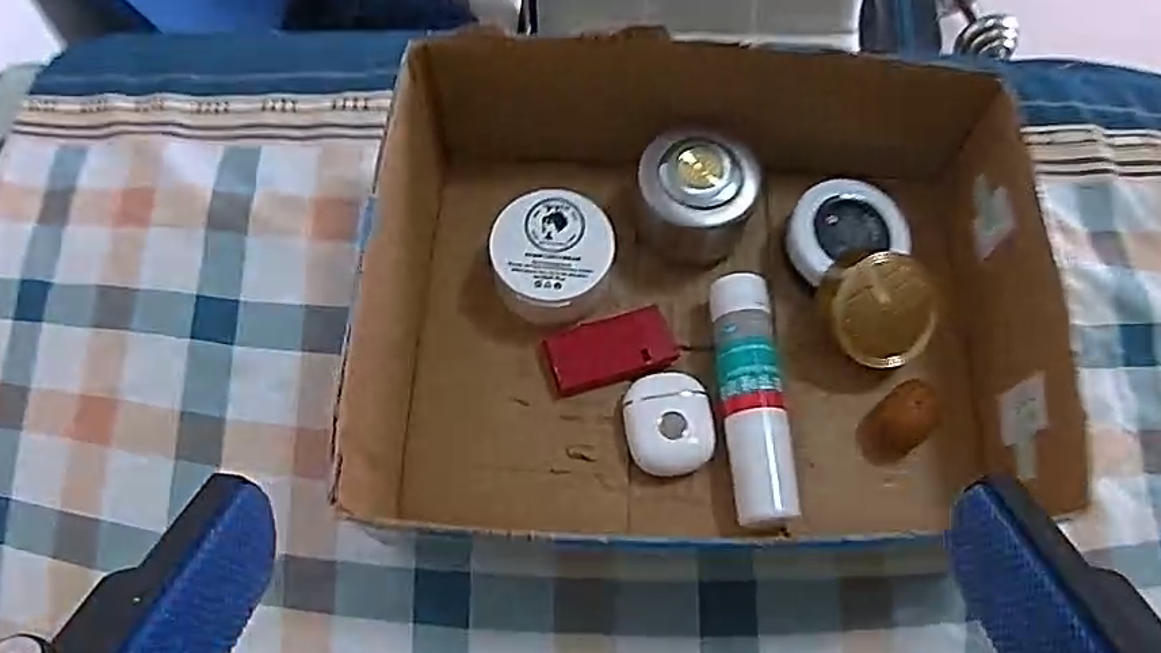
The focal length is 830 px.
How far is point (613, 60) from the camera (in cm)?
44.6
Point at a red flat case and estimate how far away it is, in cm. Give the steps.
Location: (607, 350)
Endpoints: (544, 368), (671, 333)
Span in the image = √((671 - 544)² + (368 - 333)²) = 132 px
True span ≈ 7.3 cm
Depth = focal length × true span / span in the image = 830 × 7.3 / 132 = 45.9 cm
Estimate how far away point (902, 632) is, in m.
0.386
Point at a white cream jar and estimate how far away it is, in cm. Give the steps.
Location: (553, 241)
Endpoints: (551, 188), (551, 324)
Span in the image = 324 - 188 = 136 px
True span ≈ 7.6 cm
Depth = focal length × true span / span in the image = 830 × 7.6 / 136 = 46.4 cm
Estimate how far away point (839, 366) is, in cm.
45.9
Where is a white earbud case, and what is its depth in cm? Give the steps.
Location: (665, 424)
Endpoints: (658, 373), (679, 476)
Span in the image = √((679 - 658)² + (476 - 373)²) = 105 px
True span ≈ 5.7 cm
Depth = focal length × true span / span in the image = 830 × 5.7 / 105 = 45.1 cm
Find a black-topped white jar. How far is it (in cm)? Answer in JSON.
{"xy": [844, 228], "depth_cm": 47.2}
